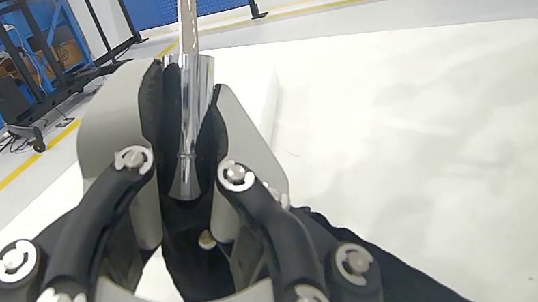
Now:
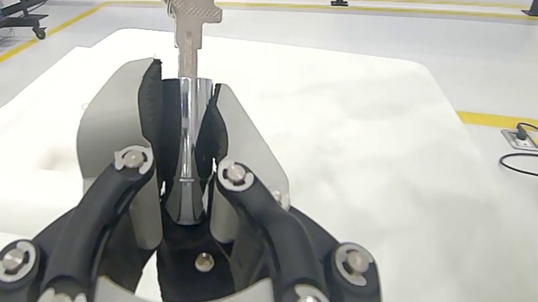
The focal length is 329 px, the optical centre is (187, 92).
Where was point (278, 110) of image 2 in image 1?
[372, 101]
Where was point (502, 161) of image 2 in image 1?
out of view
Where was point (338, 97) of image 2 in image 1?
[442, 75]
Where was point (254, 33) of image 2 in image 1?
[337, 33]
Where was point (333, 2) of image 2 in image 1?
out of view
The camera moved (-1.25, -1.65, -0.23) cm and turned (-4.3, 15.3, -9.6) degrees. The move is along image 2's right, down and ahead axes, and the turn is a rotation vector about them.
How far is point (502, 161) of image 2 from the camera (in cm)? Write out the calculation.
Same point in image 1: out of view, so can't triangulate
Depth ≈ 110.9 cm
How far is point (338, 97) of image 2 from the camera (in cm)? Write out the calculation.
Same point in image 1: (442, 75)
Lens distortion: too large to triangulate
Depth ≈ 46.2 cm
